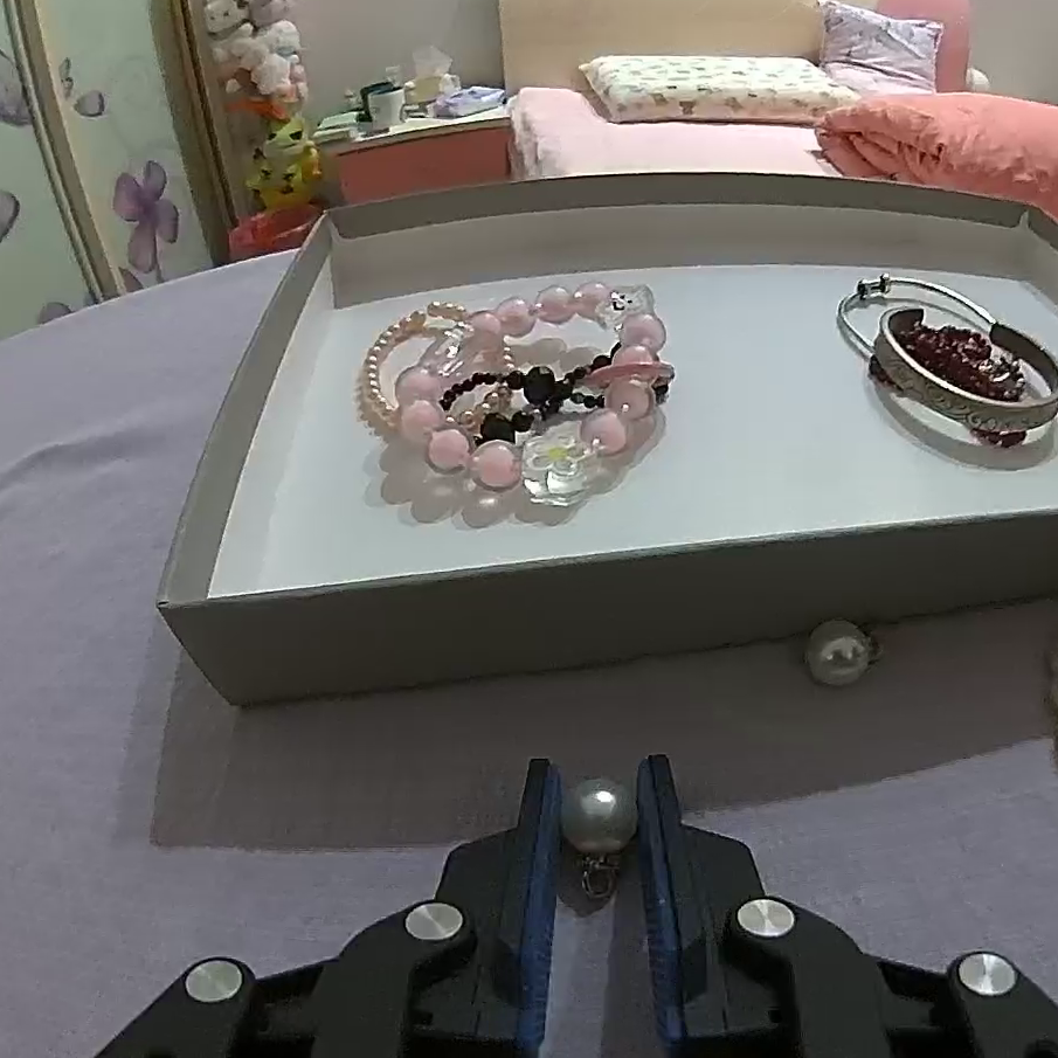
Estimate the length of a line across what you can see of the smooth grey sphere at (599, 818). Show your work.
Physical size ≈ 1.3 cm
Endpoints: (599, 778), (599, 855)
Size in the image = 855 - 778 = 77 px
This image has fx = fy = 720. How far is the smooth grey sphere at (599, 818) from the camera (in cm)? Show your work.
Distance from the camera = focal length * physical size / size in the image = 720 * 1.3 / 77 = 12.2 cm
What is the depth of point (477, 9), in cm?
145.4
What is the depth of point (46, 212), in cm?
87.3
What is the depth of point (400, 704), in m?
0.140
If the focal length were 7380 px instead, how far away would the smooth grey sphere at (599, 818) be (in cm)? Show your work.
Distance from the camera = focal length * physical size / size in the image = 7380 * 1.3 / 77 = 124.6 cm
